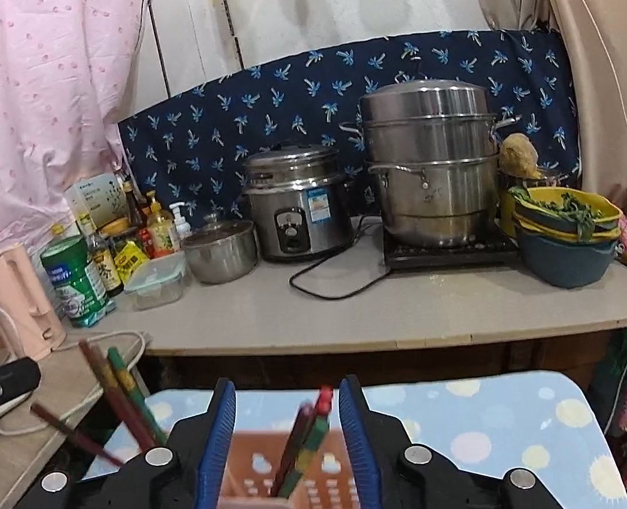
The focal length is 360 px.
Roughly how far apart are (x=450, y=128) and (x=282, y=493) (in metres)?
0.61

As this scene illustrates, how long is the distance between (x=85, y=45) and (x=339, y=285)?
41.40 inches

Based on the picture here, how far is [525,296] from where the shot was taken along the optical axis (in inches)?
21.52

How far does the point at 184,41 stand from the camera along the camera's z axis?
1.02m

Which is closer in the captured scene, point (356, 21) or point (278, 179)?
point (278, 179)

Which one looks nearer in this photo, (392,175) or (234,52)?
(392,175)

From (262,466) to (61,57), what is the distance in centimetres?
115.5

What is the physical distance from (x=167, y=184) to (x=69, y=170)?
35.6 centimetres

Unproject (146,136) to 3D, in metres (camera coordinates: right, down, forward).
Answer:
(-0.557, -0.419, 1.079)

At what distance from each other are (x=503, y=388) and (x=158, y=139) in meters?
1.17

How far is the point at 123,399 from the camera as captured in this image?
230 mm

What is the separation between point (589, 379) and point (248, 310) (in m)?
0.79

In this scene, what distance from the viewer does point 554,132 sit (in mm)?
758

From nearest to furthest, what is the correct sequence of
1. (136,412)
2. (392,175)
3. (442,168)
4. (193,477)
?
(193,477) → (136,412) → (442,168) → (392,175)

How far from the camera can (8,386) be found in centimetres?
11.5

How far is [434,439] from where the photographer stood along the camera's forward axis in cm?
35.7

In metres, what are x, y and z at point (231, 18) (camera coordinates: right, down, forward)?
(-0.248, -0.797, 0.979)

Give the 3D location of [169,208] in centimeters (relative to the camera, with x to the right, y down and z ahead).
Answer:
(-50.3, -17.2, 118.7)

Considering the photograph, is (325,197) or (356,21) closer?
(325,197)

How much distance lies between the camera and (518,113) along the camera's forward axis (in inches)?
32.15

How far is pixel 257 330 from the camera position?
60.1 centimetres

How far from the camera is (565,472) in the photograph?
10.05 inches

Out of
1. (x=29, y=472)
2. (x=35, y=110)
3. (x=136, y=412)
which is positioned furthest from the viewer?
(x=35, y=110)
